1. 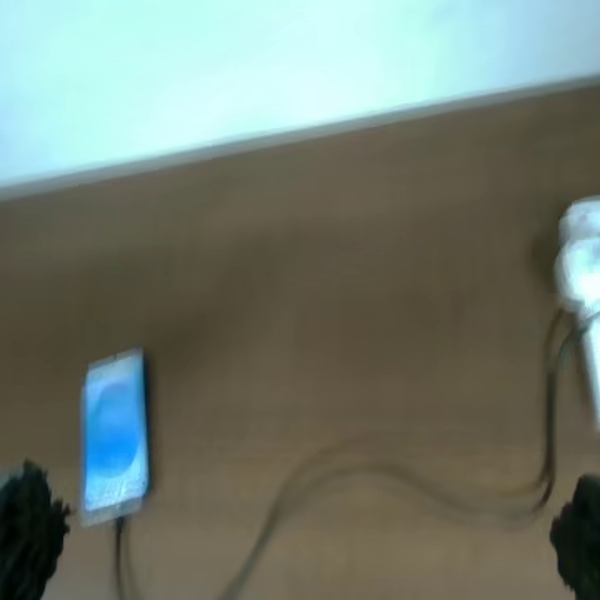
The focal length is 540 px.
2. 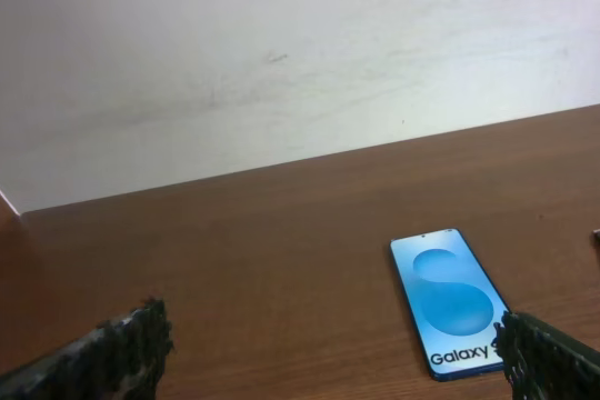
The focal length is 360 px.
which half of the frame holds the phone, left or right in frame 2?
Right.
